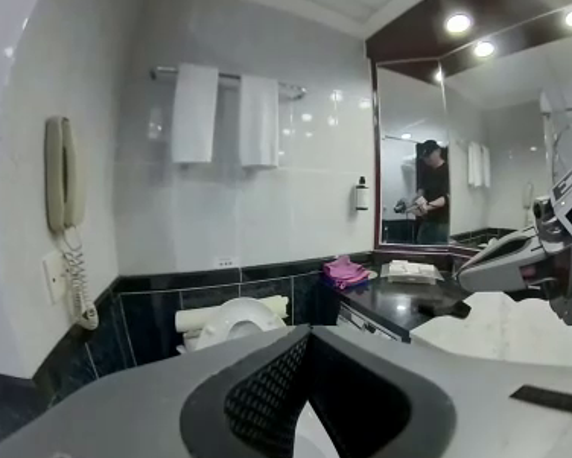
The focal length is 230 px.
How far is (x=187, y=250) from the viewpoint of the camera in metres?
0.844

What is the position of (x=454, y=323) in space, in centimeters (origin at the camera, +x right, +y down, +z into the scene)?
(49.6, 29.7, 56.4)

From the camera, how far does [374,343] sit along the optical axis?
0.087 metres

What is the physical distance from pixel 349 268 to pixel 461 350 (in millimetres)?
614

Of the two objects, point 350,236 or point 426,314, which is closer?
point 426,314

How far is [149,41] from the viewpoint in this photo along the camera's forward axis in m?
0.674

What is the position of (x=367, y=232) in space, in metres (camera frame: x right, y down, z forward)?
(0.423, 0.019, 1.149)

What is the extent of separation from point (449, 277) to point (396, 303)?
40.7cm

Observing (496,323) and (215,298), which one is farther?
(215,298)

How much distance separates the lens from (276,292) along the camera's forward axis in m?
0.999

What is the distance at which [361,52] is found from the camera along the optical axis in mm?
1027

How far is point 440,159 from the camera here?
990 millimetres

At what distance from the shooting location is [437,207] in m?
1.027

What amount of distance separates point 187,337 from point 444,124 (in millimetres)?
1515

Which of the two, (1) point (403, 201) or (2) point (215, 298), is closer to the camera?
(2) point (215, 298)

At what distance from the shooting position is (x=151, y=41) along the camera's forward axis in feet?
2.216

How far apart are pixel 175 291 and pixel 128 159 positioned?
51.3cm

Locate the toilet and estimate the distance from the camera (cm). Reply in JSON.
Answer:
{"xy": [228, 318], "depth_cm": 73.2}
